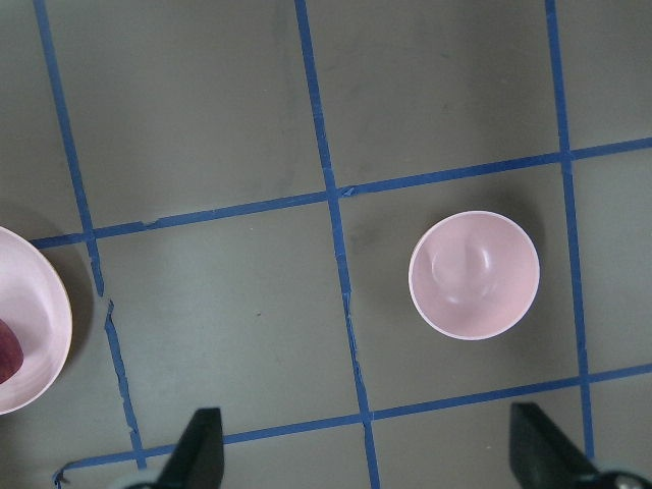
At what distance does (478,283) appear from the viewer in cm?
48.0

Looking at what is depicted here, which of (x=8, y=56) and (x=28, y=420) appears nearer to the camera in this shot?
(x=8, y=56)

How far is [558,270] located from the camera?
486 millimetres

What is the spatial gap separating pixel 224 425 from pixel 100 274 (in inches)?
7.92

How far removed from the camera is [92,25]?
438mm

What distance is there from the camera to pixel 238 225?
0.469 metres

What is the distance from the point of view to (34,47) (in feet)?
1.441

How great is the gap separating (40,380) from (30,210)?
168 mm

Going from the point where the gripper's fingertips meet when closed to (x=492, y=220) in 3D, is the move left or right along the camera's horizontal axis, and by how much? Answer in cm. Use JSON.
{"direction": "right", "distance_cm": 14.1}

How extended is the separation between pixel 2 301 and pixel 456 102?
48.8 cm

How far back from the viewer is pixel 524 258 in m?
0.440

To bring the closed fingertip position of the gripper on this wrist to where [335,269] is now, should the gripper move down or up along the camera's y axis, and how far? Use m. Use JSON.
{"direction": "up", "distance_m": 0.034}

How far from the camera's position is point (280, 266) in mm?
476

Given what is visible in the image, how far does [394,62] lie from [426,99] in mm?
46

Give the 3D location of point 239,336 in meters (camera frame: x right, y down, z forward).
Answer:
(-0.090, 0.093, 0.485)

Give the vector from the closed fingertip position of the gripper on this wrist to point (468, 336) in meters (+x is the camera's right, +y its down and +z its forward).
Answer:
(0.118, 0.026, 0.277)

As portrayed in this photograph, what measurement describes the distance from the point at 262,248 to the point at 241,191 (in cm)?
6.0

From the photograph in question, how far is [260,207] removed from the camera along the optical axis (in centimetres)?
46.7

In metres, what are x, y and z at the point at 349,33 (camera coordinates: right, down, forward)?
(0.021, -0.201, 0.446)

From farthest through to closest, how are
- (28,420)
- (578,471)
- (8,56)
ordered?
1. (28,420)
2. (8,56)
3. (578,471)

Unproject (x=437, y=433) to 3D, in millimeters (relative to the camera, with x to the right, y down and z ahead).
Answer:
(118, 201, 508)

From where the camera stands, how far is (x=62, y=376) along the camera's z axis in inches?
19.09

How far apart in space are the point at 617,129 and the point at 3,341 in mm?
621

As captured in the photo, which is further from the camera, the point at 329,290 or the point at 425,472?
the point at 425,472

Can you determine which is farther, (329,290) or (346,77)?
(329,290)

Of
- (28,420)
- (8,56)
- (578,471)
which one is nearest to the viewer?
(578,471)

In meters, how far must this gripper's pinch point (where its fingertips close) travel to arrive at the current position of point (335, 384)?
0.347
